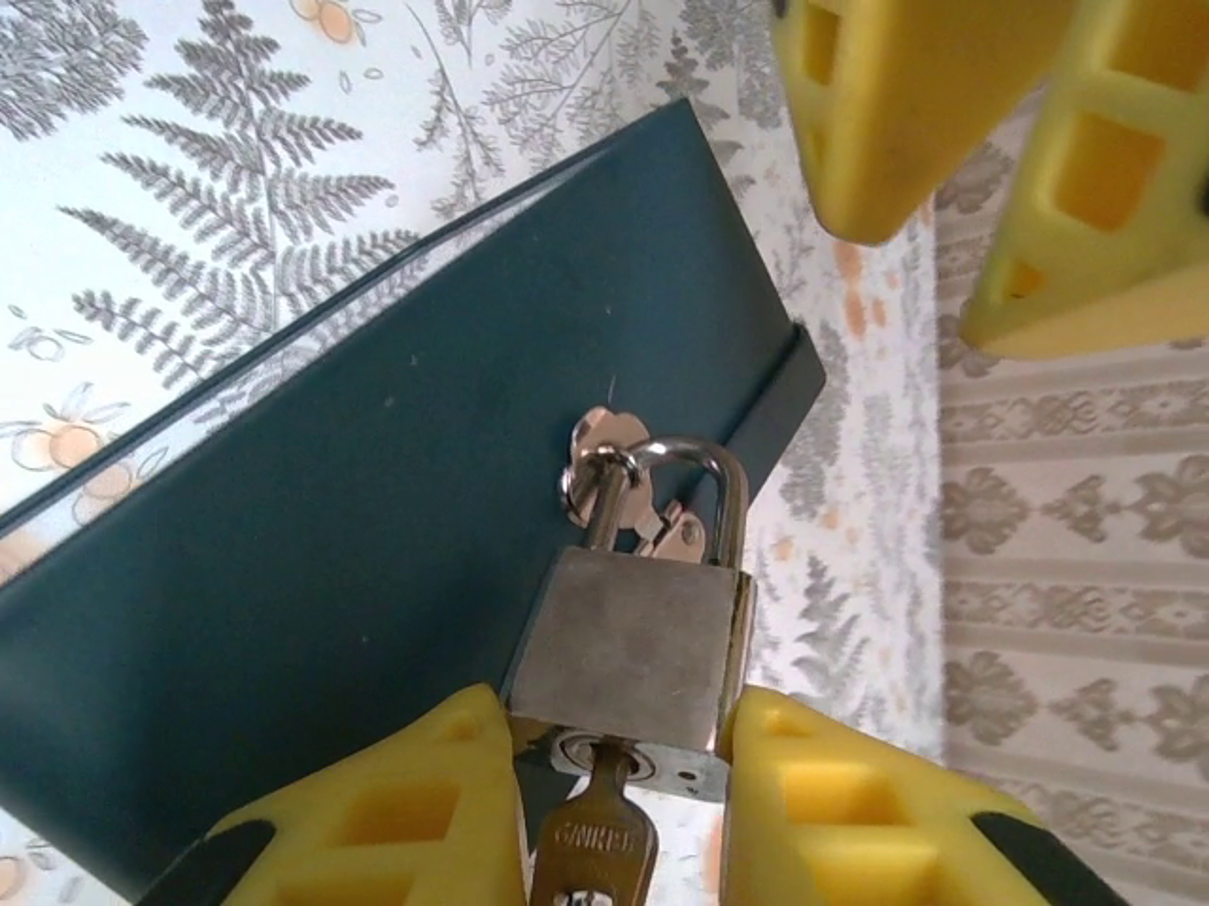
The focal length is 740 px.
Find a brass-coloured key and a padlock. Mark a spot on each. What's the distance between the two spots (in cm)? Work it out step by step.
Brass-coloured key: pixel (597, 844), depth ≈ 8.1 cm
Padlock: pixel (631, 659), depth ≈ 8.4 cm
Difference in the image plane ≈ 2.0 cm
Depth difference = 8.4 - 8.1 = 0.3 cm
Distance = √(difference in the image plane² + depth difference²) = √(2.0² + 0.3²) = 2.0 cm
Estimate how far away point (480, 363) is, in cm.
11.2
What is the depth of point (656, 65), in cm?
35.7
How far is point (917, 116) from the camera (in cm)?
11.0
